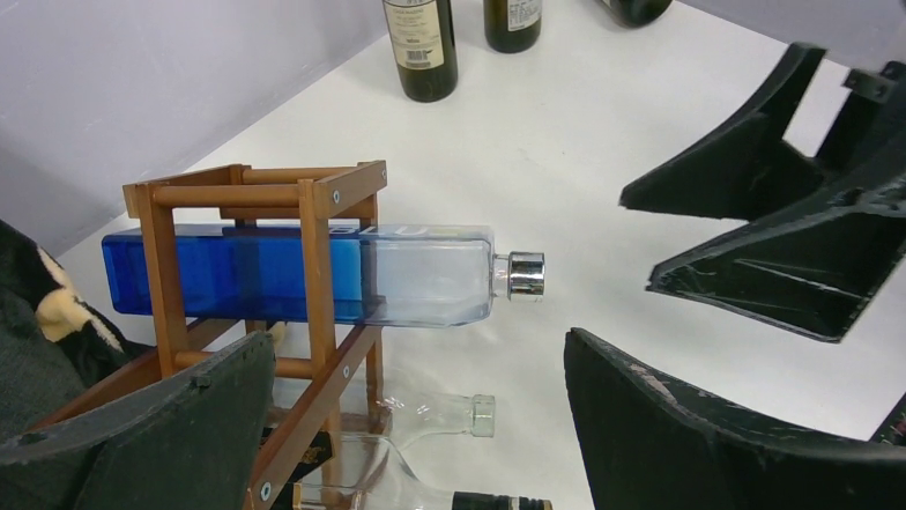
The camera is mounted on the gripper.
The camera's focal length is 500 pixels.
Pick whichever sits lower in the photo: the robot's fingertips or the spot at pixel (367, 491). The spot at pixel (367, 491)
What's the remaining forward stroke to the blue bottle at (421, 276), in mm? 124 millimeters
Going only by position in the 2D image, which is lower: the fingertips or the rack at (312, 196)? The fingertips
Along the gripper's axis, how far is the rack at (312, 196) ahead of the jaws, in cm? 12.6 centimeters
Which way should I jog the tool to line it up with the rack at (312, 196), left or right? Left
